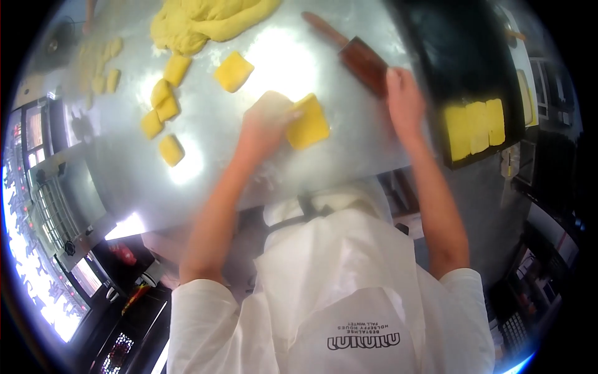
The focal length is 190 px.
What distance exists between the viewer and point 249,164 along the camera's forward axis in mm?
295

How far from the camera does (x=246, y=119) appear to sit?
0.286 metres

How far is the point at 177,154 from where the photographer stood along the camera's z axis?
42.6 cm

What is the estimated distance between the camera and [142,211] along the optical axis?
2.671 feet

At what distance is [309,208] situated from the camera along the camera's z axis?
375 mm
